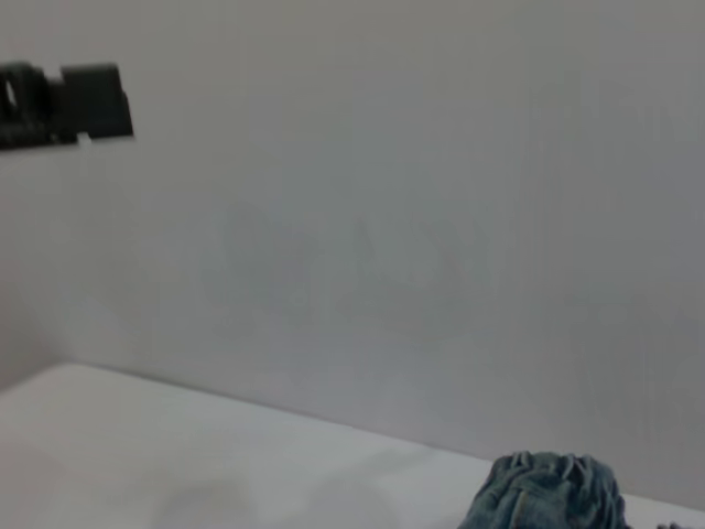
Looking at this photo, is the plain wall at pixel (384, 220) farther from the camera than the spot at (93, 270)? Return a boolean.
False

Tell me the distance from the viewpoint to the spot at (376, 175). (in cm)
37

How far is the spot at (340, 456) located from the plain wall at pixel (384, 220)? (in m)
0.17

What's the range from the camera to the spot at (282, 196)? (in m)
0.42

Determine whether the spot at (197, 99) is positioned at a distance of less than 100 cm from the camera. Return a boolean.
True

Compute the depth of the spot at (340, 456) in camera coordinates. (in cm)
45

